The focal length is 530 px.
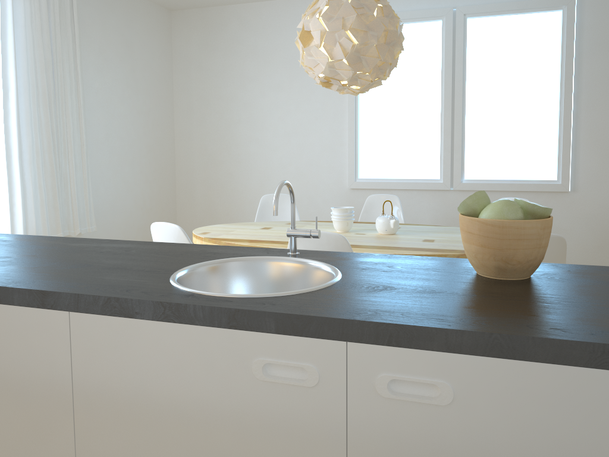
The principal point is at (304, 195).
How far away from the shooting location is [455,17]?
4.58m

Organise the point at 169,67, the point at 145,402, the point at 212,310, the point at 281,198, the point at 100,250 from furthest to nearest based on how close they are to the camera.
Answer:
the point at 169,67 → the point at 281,198 → the point at 100,250 → the point at 145,402 → the point at 212,310

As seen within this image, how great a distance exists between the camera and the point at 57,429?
3.76ft

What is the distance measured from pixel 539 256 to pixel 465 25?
12.5ft

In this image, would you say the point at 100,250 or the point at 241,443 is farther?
the point at 100,250

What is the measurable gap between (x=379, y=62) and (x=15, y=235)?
2025mm

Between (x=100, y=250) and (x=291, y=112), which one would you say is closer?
(x=100, y=250)

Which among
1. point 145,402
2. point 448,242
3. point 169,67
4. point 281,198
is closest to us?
point 145,402

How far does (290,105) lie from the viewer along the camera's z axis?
5.11m

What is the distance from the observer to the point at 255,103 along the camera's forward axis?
5224 mm

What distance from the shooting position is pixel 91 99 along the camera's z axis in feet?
14.3

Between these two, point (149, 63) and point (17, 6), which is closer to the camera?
point (17, 6)

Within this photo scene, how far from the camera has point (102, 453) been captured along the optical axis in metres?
1.11

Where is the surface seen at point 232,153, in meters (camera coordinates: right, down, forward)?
(-0.73, -0.42, 5.35)

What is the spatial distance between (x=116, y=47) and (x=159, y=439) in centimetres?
421

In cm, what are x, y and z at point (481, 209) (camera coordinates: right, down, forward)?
(41, 3, 122)

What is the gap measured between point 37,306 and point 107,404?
0.26m

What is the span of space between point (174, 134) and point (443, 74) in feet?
9.12

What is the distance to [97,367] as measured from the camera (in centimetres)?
110

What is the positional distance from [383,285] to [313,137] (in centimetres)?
399

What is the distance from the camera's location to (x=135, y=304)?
1.05 m

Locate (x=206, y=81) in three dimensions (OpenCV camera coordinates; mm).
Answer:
(-999, -1157, 5373)

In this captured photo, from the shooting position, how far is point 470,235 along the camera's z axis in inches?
47.1
